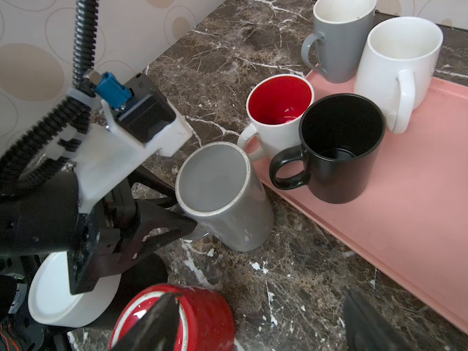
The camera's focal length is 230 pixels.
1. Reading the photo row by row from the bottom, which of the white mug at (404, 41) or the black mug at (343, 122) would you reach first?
the black mug
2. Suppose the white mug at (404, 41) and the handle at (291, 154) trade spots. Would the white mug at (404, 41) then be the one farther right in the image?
no
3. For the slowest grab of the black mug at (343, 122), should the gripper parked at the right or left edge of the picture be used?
left
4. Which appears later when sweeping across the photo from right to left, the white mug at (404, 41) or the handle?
the handle
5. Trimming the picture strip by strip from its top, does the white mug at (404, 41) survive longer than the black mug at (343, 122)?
no
